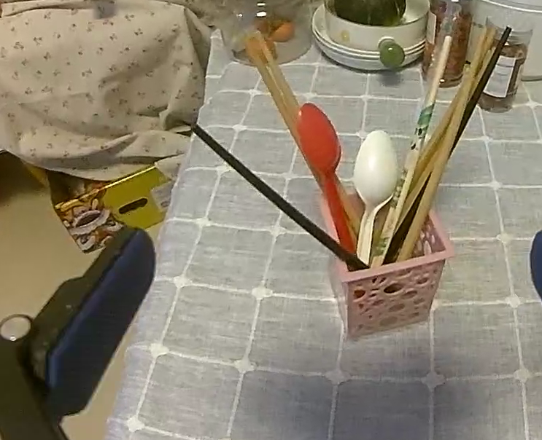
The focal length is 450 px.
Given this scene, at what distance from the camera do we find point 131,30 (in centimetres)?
61.0

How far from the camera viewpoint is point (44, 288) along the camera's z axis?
78.5cm

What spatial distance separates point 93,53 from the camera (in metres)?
0.614

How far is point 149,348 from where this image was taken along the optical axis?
0.360 metres

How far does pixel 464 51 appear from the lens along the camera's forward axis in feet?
1.614

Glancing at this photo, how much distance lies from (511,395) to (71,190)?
792mm

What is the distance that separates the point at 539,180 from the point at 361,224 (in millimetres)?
240

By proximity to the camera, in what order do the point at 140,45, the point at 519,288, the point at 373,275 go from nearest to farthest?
the point at 373,275, the point at 519,288, the point at 140,45

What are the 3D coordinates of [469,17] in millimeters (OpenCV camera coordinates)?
(234, -235, 453)

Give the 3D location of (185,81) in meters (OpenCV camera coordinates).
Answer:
(-0.141, -0.215, 0.688)

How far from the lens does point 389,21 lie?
0.528 meters

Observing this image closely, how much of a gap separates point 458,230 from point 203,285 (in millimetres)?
238

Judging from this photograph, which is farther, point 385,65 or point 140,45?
point 140,45

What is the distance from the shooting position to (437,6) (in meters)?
0.456

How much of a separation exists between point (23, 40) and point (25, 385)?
688 millimetres

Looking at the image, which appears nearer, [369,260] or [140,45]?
[369,260]

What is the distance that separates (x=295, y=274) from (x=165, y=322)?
0.121 meters

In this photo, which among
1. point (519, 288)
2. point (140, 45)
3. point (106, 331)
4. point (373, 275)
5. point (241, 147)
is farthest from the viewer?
point (140, 45)

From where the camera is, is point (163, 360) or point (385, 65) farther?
point (385, 65)

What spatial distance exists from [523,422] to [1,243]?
0.957 meters

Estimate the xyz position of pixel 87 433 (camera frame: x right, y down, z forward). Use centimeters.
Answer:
(-29.7, 35.6, 62.0)

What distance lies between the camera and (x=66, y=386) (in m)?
0.079

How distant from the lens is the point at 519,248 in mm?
372
